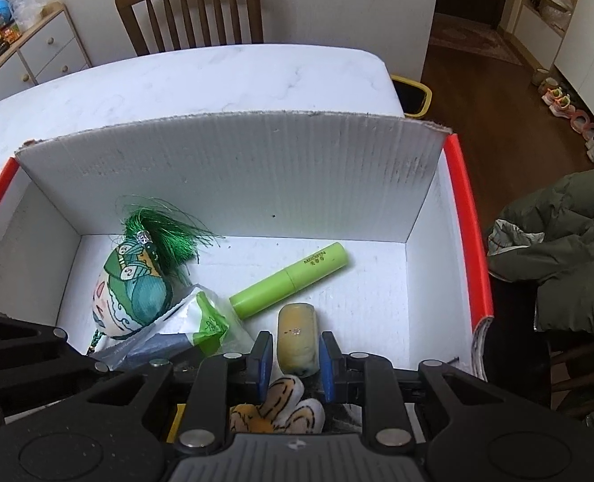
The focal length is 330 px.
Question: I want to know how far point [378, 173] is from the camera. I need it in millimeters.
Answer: approximately 178 mm

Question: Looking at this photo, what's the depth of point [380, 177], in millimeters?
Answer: approximately 180 mm

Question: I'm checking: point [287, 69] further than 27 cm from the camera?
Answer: yes

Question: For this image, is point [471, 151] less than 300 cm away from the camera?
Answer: yes

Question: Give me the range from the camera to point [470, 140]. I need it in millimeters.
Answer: approximately 1347 mm

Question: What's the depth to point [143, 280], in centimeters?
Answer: approximately 17.7 cm

